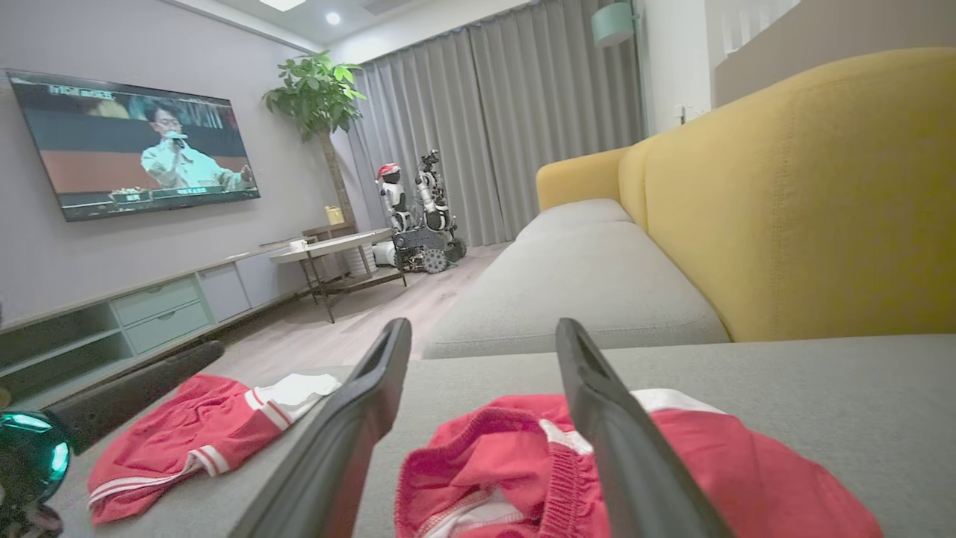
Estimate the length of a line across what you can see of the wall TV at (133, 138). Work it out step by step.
Real size ~ 73.1 cm
Edges: (127, 85), (143, 212)
Apparent size = sqrt((143 - 127)**2 + (212 - 85)**2) = 128 px
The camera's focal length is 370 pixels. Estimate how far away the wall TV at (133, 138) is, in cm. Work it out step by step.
Distance = focal length * real size / apparent size = 370 * 73.1 / 128 = 211.3 cm
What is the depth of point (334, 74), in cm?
319.0
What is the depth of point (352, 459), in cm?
7.1
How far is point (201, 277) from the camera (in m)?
2.06
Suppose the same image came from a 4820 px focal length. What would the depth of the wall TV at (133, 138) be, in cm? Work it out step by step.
Distance = focal length * real size / apparent size = 4820 * 73.1 / 128 = 2752.7 cm
